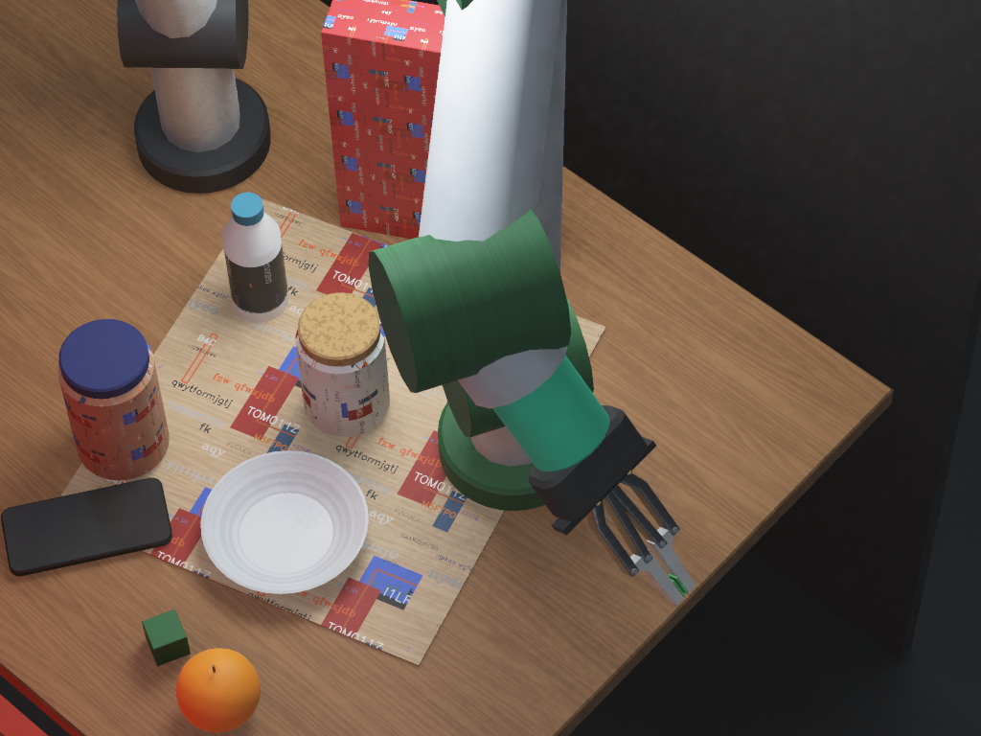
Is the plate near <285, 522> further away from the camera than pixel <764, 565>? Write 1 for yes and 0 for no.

0

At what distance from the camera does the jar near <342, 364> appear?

260cm

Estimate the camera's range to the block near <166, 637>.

255cm

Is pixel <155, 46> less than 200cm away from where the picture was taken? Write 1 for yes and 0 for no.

0

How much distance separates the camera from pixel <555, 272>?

201cm

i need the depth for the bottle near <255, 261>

270cm

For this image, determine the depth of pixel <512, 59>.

204cm

